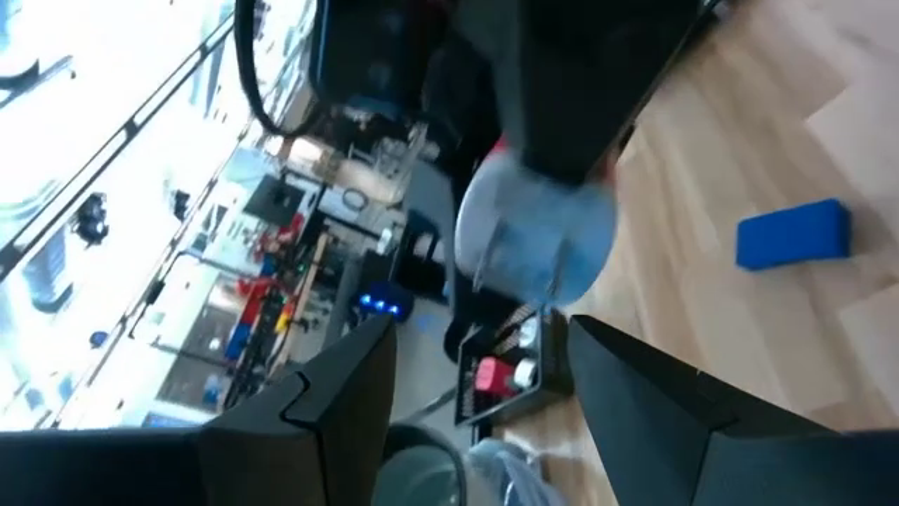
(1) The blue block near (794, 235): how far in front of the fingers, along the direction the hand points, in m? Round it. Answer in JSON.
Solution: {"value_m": 0.18}
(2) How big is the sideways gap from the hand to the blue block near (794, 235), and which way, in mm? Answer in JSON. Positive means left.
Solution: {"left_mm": -207}
